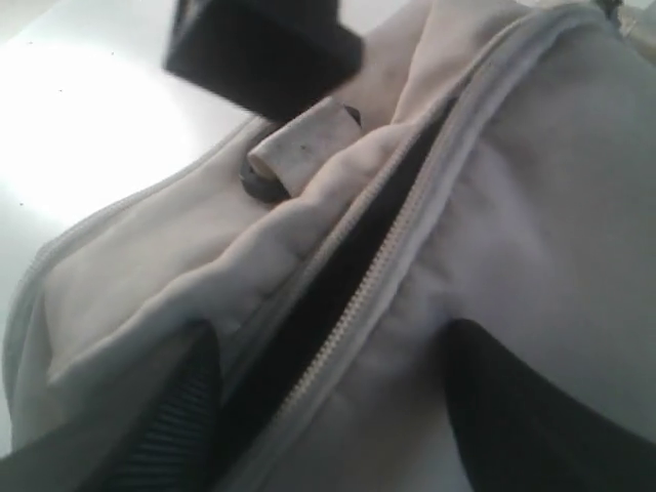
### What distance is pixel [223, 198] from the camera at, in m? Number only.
0.150

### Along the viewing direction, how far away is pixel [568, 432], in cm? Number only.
7.3

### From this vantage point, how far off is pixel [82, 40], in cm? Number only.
57.6

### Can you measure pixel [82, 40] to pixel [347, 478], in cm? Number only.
60.9

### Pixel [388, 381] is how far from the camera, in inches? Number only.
4.1

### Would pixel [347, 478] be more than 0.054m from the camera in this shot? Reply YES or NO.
YES.

